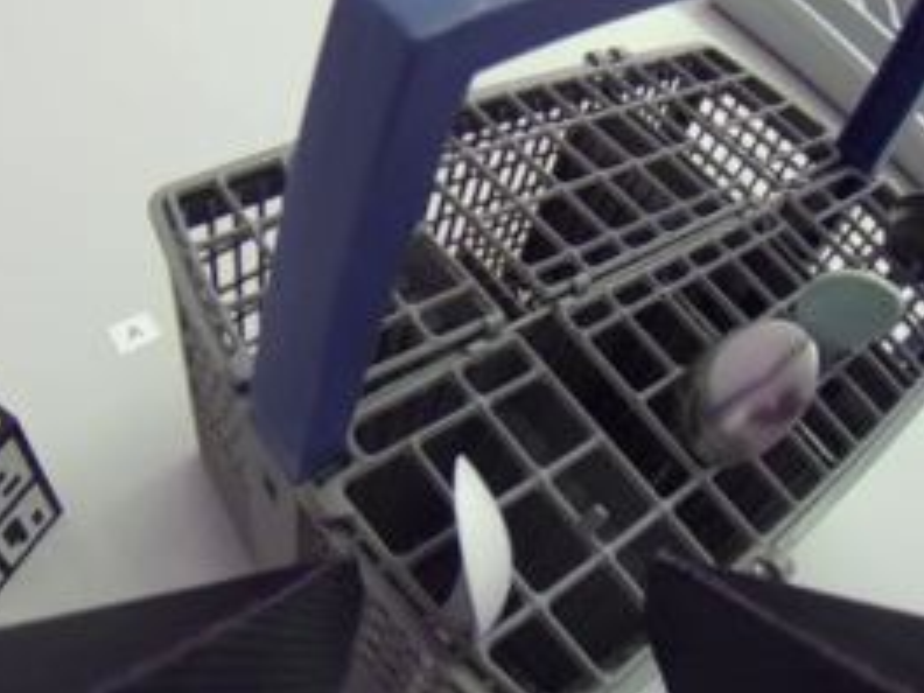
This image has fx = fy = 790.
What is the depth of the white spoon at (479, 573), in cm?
13.4
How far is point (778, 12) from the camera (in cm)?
52.4
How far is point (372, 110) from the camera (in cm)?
8.7
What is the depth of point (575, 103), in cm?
23.9
